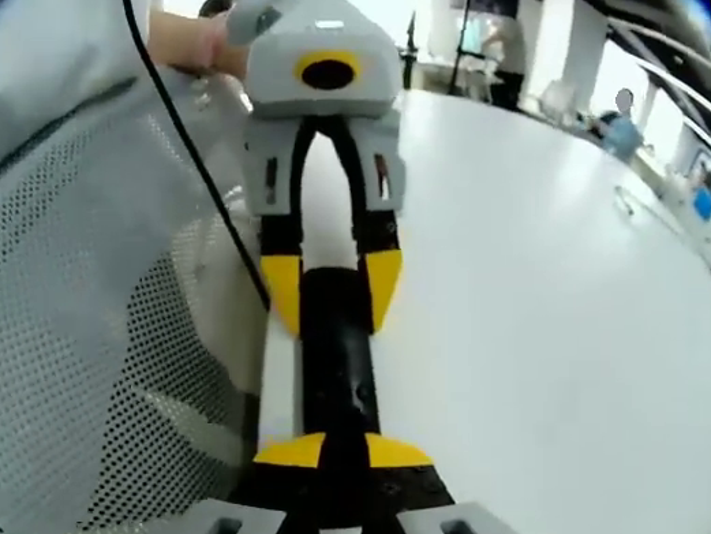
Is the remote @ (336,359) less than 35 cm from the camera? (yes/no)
yes

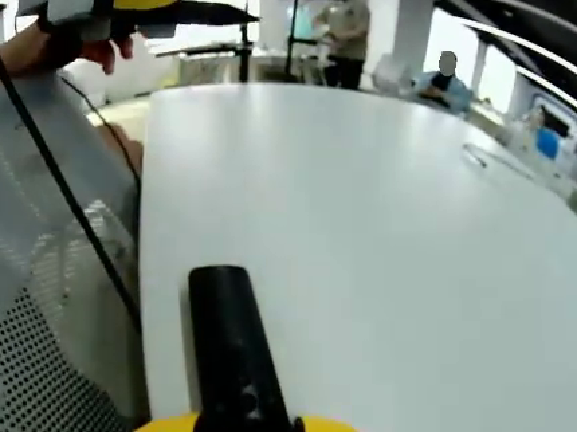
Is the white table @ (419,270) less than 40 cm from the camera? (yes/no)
yes

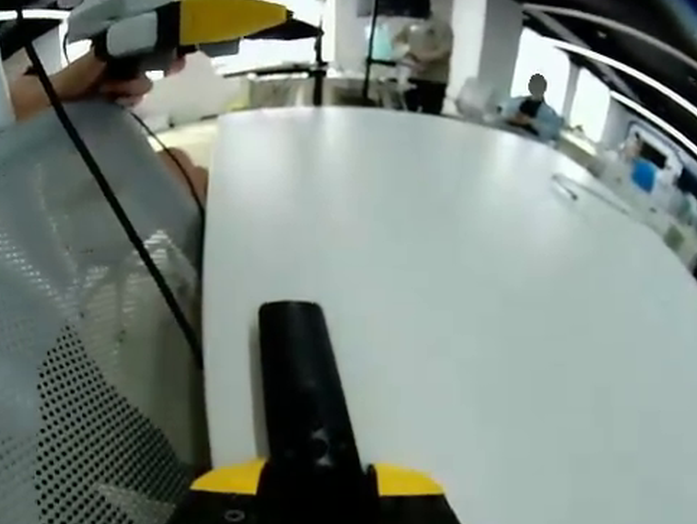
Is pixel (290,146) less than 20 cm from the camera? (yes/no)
no

